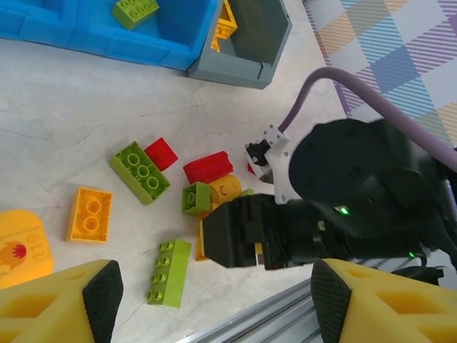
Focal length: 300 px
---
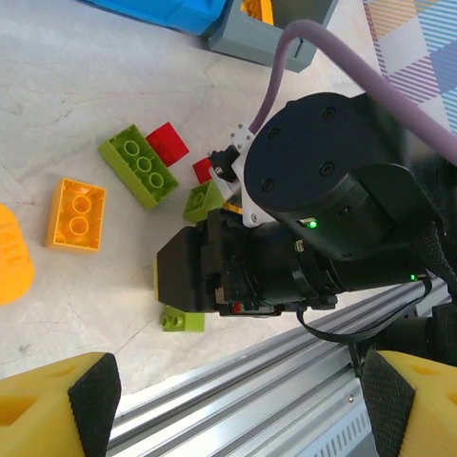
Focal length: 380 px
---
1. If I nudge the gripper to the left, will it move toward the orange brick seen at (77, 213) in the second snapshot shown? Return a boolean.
true
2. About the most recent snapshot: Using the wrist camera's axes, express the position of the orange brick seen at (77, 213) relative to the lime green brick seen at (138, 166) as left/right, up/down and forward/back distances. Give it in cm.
3.2cm left, 4.0cm down and 4.1cm back
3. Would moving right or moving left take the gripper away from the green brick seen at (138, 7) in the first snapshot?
right
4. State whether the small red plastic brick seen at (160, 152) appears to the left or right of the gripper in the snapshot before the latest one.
left
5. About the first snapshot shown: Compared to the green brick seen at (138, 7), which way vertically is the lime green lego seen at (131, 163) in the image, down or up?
down
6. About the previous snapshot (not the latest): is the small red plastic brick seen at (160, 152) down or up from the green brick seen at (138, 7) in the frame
down
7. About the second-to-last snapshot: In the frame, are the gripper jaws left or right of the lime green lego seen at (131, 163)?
right
